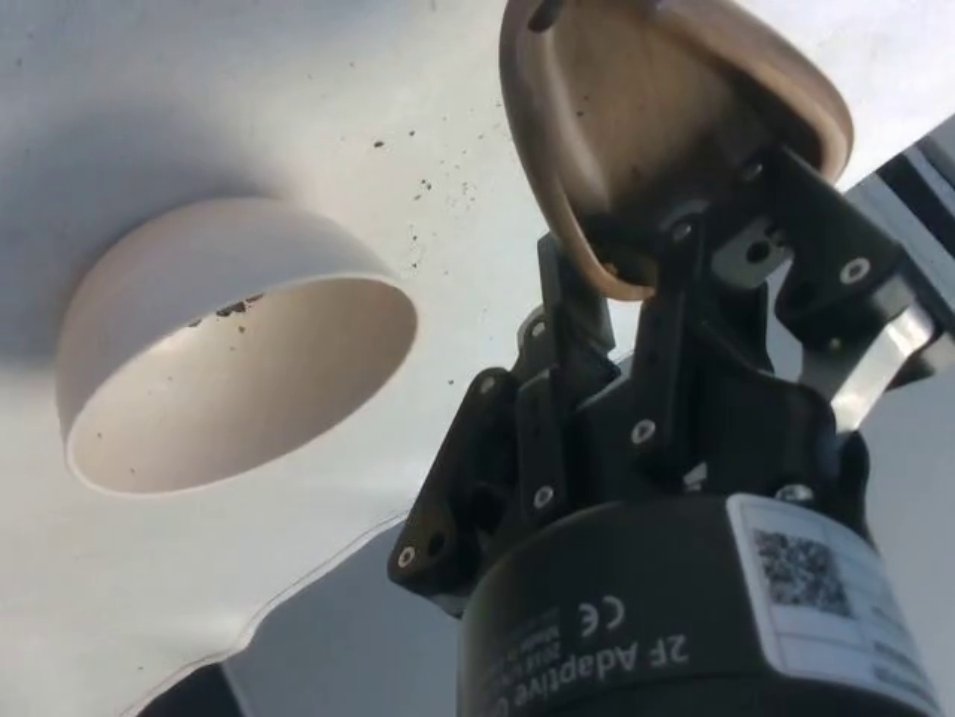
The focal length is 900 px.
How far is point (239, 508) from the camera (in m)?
0.511
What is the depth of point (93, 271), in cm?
28.5
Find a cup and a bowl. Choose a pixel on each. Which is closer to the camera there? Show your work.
Cup: pixel (672, 106), depth ≈ 19.6 cm
Bowl: pixel (239, 359), depth ≈ 34.9 cm
Depths: 19.6 < 34.9
Closer to the camera: cup
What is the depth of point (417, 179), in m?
0.341
